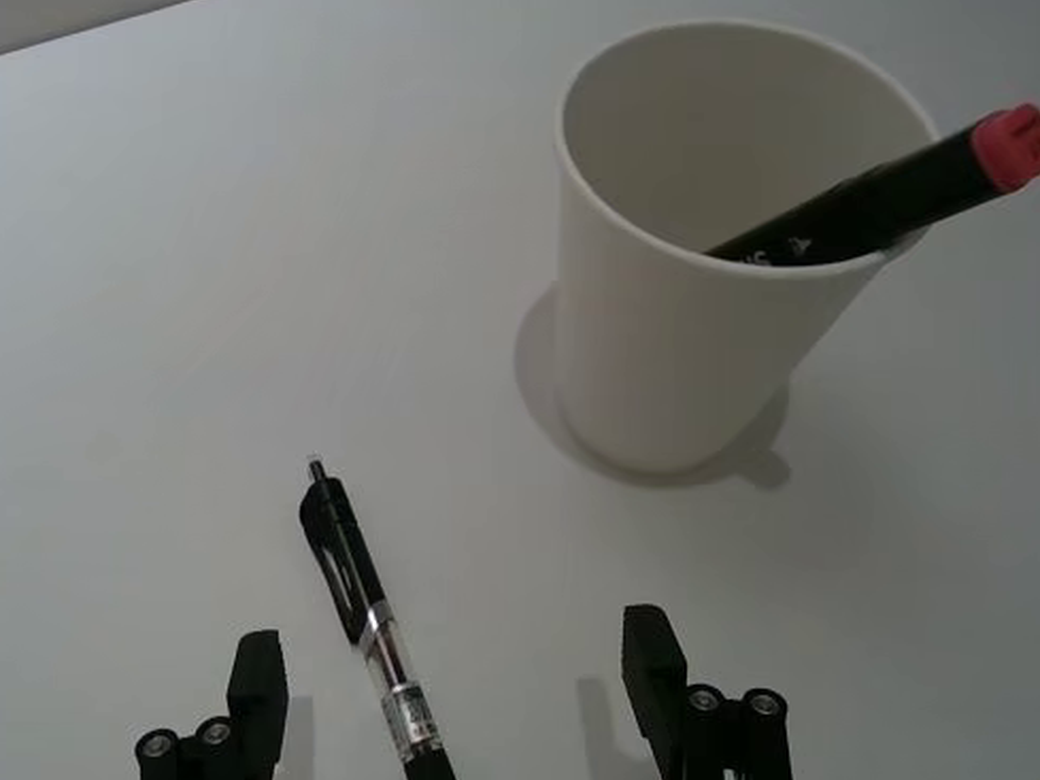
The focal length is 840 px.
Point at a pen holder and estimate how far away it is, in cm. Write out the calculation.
Pixel: (700, 128)
Opposite edges: (742, 425), (747, 23)
Size in pixels = √((747 − 742)² + (425 − 23)²) = 402 px
Actual size ≈ 10.6 cm
Depth = focal length × actual size ÷ size in pixels = 840 × 10.6 ÷ 402 = 22.1 cm
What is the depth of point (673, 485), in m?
0.267
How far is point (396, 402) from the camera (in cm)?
28.6
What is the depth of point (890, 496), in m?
0.265
